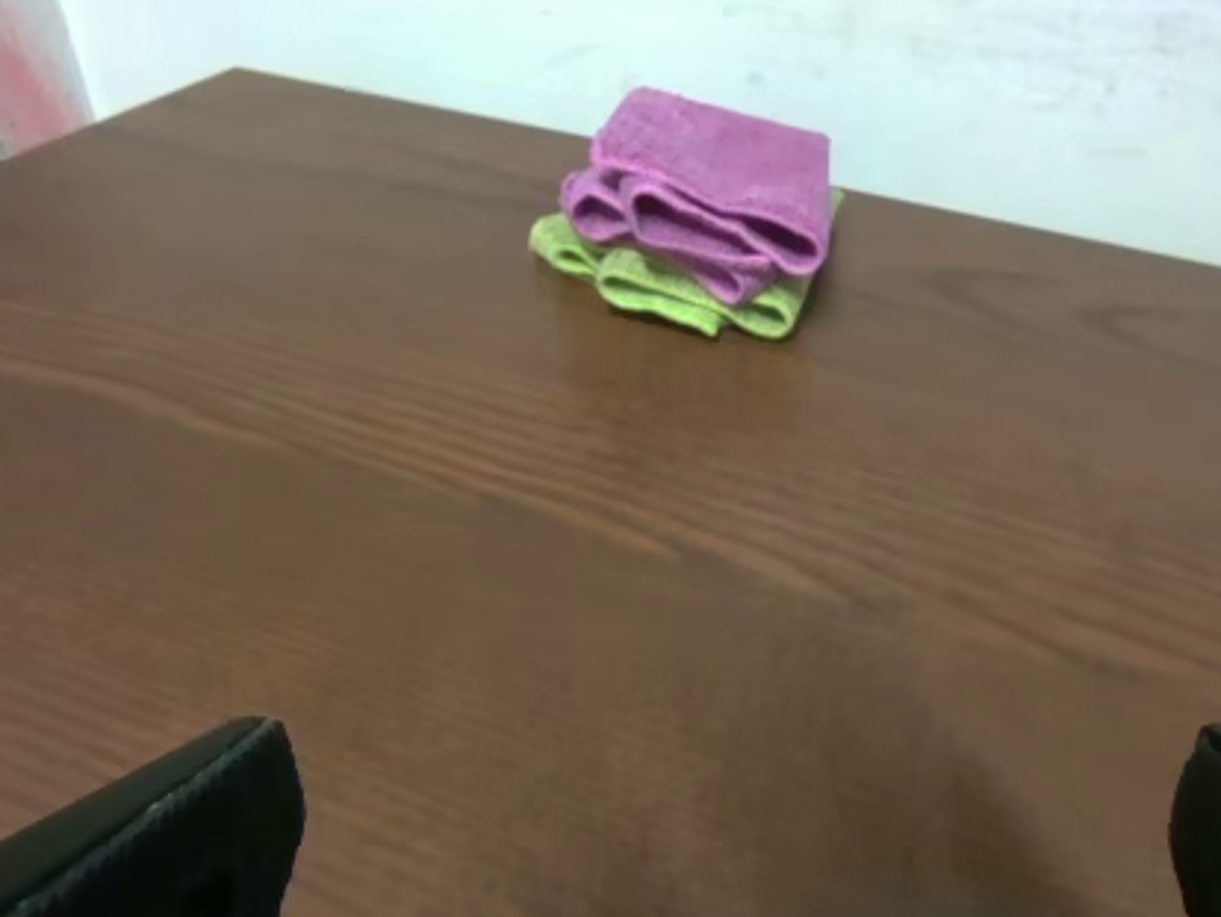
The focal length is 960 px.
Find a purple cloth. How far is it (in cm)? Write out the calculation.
Pixel: (700, 187)
Edge pixels: (589, 168), (828, 233)
Size in the image = √((828 − 589)² + (233 − 168)²) = 248 px
Real size ≈ 10.9 cm
Distance = focal length × real size / size in the image = 960 × 10.9 / 248 = 42.2 cm
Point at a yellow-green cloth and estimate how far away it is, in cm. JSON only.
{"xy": [641, 284], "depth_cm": 44.2}
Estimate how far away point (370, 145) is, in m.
0.60
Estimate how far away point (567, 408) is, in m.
0.40
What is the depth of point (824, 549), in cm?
34.9
